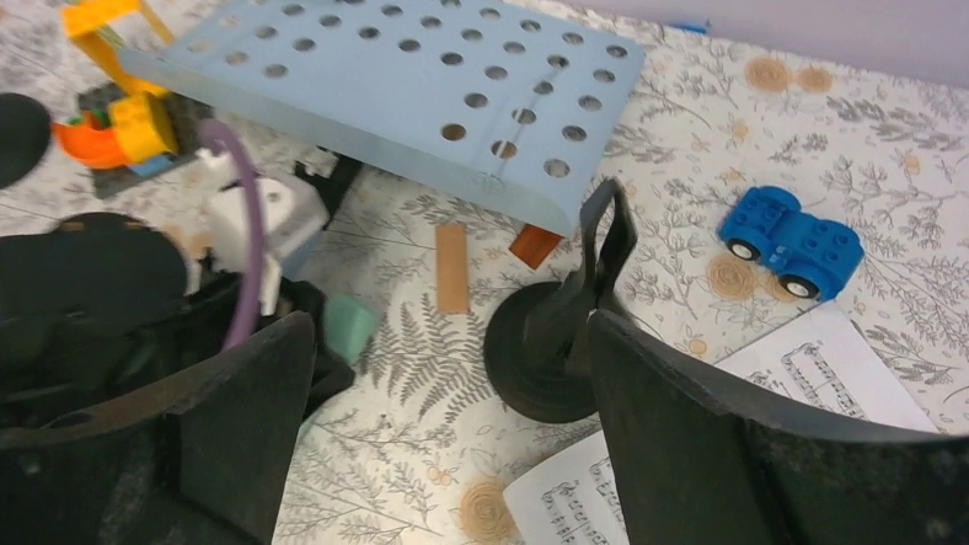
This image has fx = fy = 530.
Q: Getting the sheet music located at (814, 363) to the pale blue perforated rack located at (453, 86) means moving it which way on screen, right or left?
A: left
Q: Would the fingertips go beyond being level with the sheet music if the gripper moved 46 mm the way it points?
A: nope
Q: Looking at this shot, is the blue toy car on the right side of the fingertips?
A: yep
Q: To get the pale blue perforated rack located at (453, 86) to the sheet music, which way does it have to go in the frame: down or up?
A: down
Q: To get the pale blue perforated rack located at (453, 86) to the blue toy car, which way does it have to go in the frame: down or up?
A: down
